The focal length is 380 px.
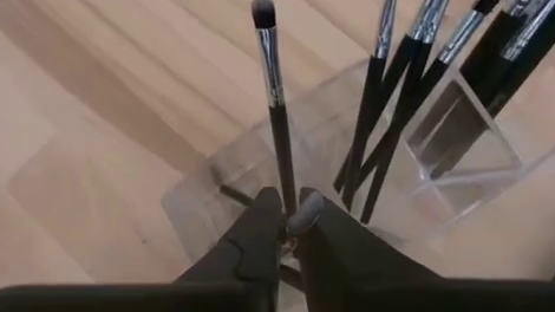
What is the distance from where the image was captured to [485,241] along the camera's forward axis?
22.7 centimetres

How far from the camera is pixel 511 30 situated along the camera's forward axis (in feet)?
0.543

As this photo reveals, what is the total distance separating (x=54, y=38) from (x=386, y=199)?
0.227m

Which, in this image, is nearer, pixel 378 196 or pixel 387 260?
pixel 387 260

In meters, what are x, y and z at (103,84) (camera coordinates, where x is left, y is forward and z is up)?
(0.107, 0.226, 0.044)

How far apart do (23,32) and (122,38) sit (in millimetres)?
64

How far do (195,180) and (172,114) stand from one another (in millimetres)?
42

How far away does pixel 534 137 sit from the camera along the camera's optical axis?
23.7cm

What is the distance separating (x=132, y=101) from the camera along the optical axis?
226 mm

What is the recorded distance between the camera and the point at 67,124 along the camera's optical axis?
0.222m

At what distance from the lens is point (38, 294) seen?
3.3cm

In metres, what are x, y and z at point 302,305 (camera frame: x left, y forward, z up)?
(-0.014, 0.216, -0.082)

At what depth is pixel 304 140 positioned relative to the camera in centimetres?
22.9

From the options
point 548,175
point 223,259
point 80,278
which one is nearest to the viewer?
point 223,259

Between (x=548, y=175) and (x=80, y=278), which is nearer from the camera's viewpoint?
(x=80, y=278)

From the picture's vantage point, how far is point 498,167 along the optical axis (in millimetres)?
233
